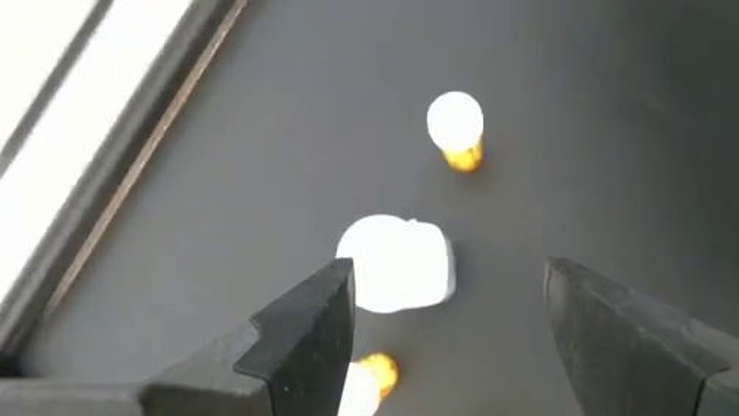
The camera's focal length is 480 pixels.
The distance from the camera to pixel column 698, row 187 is 10.0 in.
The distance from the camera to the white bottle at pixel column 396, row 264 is 8.2 in.
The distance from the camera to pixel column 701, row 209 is 9.9 in.
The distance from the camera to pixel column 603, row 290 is 3.2 in.
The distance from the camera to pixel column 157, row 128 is 13.6 in.
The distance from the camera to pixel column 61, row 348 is 13.3 in.
